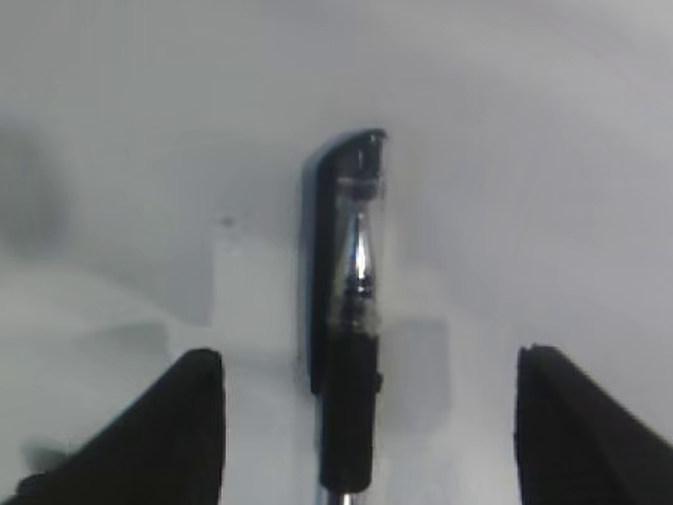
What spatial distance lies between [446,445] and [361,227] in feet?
0.157

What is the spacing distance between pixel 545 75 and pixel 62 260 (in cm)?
9.7

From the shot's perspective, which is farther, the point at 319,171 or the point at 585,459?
the point at 319,171

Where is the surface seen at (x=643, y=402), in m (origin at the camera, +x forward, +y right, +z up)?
(0.146, 0.061, -0.029)

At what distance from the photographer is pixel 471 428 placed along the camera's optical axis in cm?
14.8

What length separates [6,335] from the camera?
0.478ft

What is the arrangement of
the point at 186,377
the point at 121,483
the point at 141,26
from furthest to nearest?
the point at 141,26 → the point at 186,377 → the point at 121,483

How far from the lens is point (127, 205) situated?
0.140m

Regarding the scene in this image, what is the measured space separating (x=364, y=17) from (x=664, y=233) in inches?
2.75

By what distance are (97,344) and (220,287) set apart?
2.6 cm

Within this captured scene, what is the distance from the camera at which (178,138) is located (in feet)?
0.449

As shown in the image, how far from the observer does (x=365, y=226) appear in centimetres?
13.7

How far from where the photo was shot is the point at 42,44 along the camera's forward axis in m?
0.134

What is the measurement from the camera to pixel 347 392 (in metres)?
0.140

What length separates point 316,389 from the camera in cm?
14.4

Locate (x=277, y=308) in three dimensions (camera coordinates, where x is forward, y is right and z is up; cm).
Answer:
(14.4, -1.1, -1.1)

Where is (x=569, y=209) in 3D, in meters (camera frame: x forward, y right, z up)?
(0.138, 0.044, 0.008)

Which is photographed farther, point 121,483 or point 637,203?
point 637,203

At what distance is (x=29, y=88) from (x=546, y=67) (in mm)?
95

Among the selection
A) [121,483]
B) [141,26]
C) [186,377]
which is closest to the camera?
[121,483]

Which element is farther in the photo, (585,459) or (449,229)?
(449,229)

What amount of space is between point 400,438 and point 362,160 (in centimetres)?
5.7

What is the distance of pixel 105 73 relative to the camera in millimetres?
135
